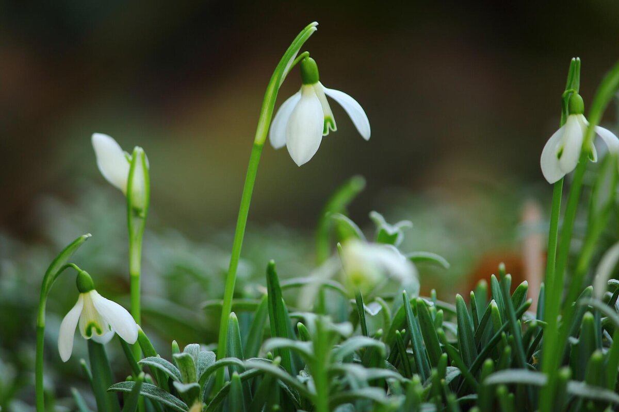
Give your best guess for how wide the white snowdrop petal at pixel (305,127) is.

1 cm

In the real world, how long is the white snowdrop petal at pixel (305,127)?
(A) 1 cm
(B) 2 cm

(B)

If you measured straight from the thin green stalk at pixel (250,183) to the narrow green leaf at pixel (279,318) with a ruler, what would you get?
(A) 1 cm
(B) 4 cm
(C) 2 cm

(B)

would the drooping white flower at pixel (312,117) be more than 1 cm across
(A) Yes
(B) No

(A)

